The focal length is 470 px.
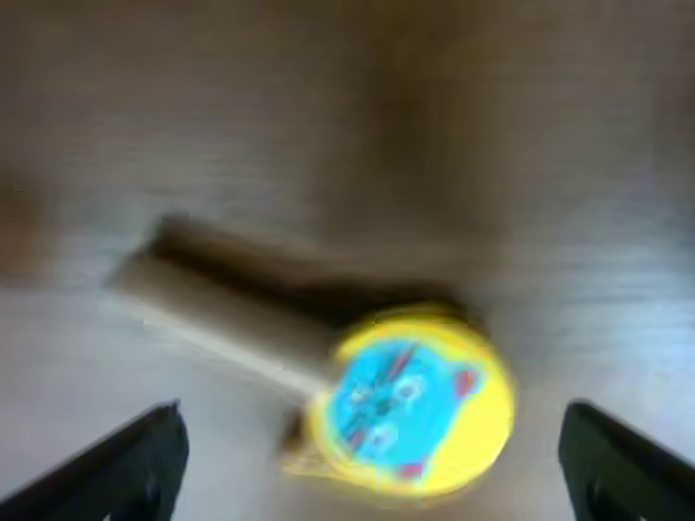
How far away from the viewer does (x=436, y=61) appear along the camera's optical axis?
0.283 feet

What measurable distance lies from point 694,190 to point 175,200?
0.372 feet

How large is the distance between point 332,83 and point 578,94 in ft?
0.15

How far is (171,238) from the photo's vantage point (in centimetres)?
12.1

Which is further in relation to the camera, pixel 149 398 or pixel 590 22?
pixel 149 398

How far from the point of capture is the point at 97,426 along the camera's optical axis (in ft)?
0.57

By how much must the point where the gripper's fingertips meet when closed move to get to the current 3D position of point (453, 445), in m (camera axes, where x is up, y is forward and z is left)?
(-0.013, 0.022, -0.022)

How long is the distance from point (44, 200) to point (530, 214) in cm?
11.8

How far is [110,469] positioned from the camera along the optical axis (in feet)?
0.23

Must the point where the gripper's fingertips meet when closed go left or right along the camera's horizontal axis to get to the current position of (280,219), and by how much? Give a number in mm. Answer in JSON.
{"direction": "left", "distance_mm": 21}

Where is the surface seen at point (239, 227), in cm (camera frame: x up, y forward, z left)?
(0.8, 11.5, 2.6)

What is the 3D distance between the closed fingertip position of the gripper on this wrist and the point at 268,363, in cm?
3.4

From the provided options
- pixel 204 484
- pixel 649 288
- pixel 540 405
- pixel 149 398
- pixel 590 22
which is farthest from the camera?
pixel 204 484

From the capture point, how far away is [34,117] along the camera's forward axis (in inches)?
4.30

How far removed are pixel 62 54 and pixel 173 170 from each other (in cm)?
3.0

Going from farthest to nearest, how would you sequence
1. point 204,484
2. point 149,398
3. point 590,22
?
point 204,484, point 149,398, point 590,22

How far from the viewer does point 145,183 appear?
4.46 inches

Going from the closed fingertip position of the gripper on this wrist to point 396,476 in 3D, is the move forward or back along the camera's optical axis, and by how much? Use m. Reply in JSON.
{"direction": "forward", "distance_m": 0.026}

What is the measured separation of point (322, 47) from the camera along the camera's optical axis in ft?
0.29

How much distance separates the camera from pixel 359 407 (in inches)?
4.56

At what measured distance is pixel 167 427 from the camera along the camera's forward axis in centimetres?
8.9

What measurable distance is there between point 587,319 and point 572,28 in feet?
0.22

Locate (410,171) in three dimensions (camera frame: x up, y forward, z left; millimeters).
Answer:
(19, 99, -13)

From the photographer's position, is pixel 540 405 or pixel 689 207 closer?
pixel 689 207

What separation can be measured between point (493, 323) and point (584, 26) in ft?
0.23

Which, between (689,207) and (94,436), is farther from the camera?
(94,436)

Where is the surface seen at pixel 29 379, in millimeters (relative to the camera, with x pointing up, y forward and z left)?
(-41, 166, 108)
